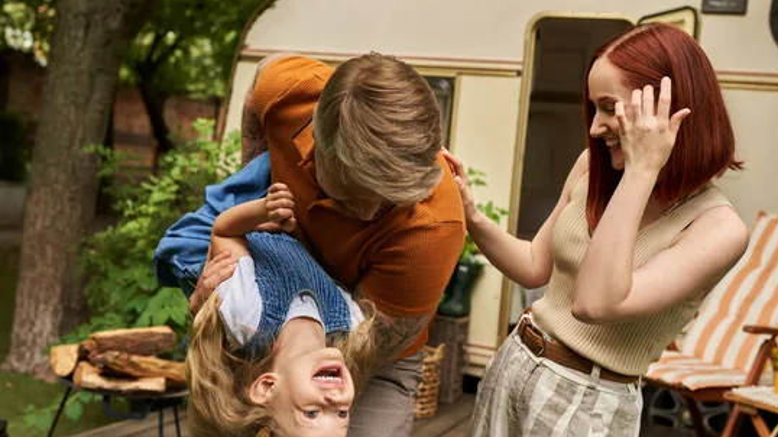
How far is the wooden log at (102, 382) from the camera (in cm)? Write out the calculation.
Edges: (73, 372), (165, 390)
Physical size ~ 39.9 cm
Size in pixels = sqrt((165 - 73)**2 + (390 - 372)**2) = 94 px
Focal length ~ 930 px
Distance = focal length * physical size / size in pixels = 930 * 39.9 / 94 = 394.8 cm
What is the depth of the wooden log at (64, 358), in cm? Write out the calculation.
Edges: (64, 344), (64, 377)
Physical size ~ 14.8 cm
Size in pixels = 377 - 344 = 33 px
Distance = focal length * physical size / size in pixels = 930 * 14.8 / 33 = 417.1 cm
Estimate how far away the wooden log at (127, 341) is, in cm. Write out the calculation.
Edges: (93, 346), (176, 339)
Physical size ~ 38.3 cm
Size in pixels = sqrt((176 - 93)**2 + (346 - 339)**2) = 83 px
Distance = focal length * physical size / size in pixels = 930 * 38.3 / 83 = 429.1 cm
